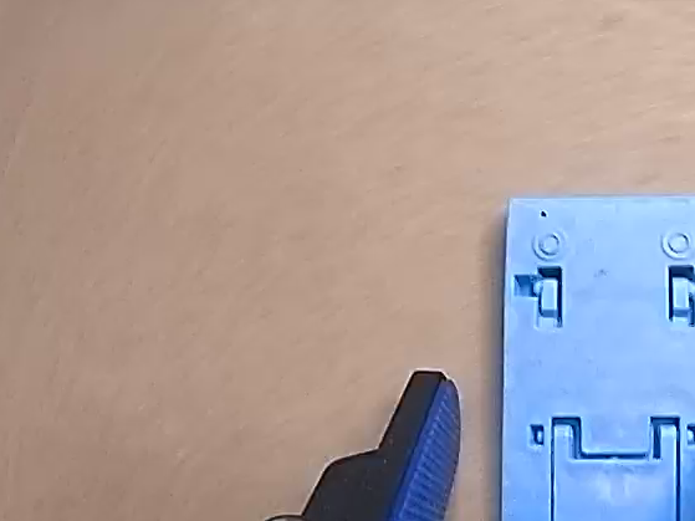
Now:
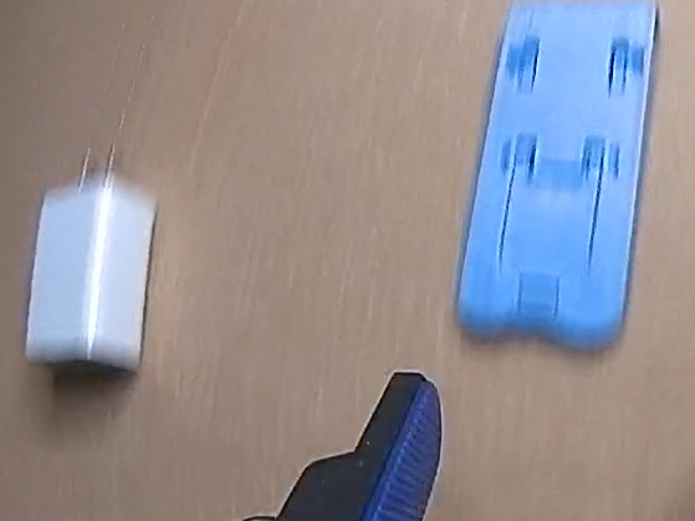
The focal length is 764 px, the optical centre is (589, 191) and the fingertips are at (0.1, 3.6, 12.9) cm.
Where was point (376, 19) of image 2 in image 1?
[168, 208]
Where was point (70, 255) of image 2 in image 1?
out of view
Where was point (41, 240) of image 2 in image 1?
out of view
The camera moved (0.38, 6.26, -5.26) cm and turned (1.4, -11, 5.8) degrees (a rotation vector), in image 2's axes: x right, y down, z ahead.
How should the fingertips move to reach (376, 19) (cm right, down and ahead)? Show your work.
Match in image 1: (168, 208)
Lens distortion: large, but it has little effect on this depth
Corrected for the turn = (168, 208) rotated by (-1.4, 11, -5.8) degrees = (347, 257)
Shift in y = 257 - 19 = 238 px
Pixels from centre = 257 - 191 = 66 px
Depth = (focal length * move down - pixels from centre * move ahead) / shift = (764 * 6.26 - 66 * (-5.26)) / 238 = (4782.64 - (-347.16)) / 238 = 5129.8 / 238 = 21.6 cm
Right of the camera ≈ -6.3 cm
Down from the camera ≈ -5.1 cm
Offset = (right, down, depth) - fingertips = (-6.3, -5.1, 21.6) - (0.1, 3.6, 12.9) = (-6.4, -8.7, 8.7) cm
Between the fingers? no
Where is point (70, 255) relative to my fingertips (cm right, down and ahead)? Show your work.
Match in image 1: out of view, so can't triangulate
Depth by eye ≈ 18.0 cm
Right of the camera ≈ -14.8 cm
Down from the camera ≈ 1.8 cm
Offset = (right, down, depth) - fingertips = (-14.8, 1.8, 18.0) - (0.1, 3.6, 12.9) = (-14.9, -1.8, 5.1) cm
Between the fingers? no
